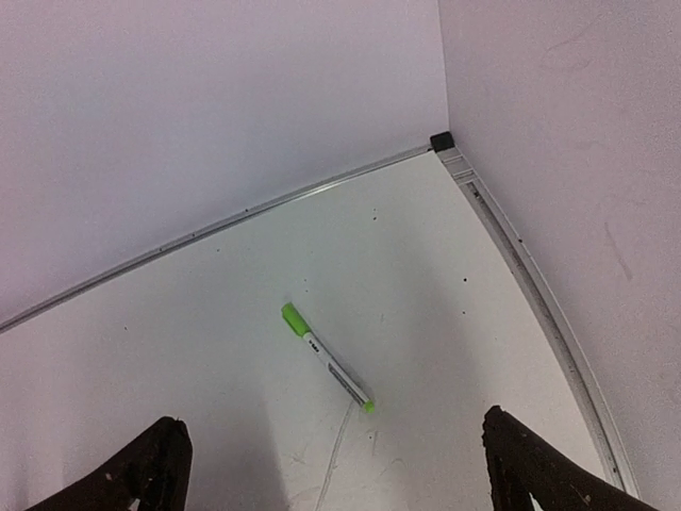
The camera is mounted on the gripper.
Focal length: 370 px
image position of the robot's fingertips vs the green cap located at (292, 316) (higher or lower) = Lower.
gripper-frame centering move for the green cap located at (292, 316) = Left: 43 millimetres, then down: 130 millimetres.
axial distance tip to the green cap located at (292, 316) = 242 millimetres.
